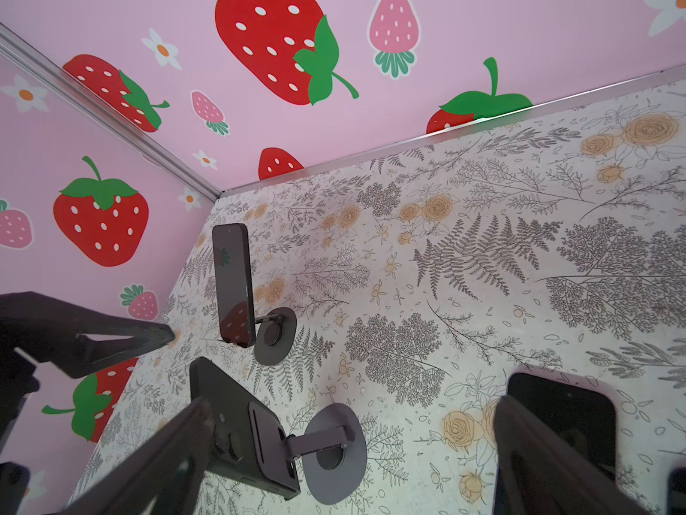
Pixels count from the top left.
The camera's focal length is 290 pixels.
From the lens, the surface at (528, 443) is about 7.5 cm away.
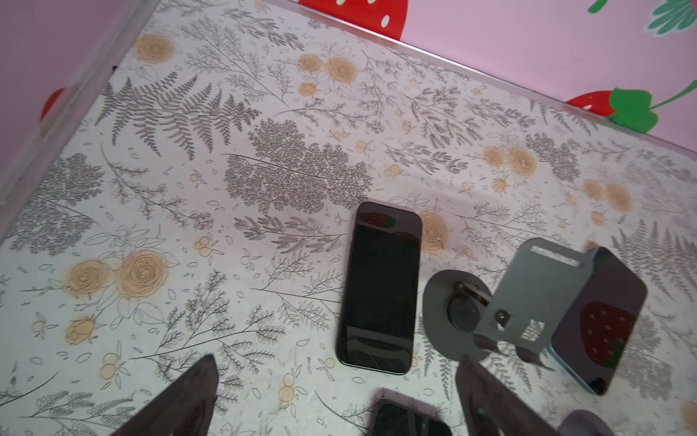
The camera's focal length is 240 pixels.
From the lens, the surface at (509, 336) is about 17.2 cm away.
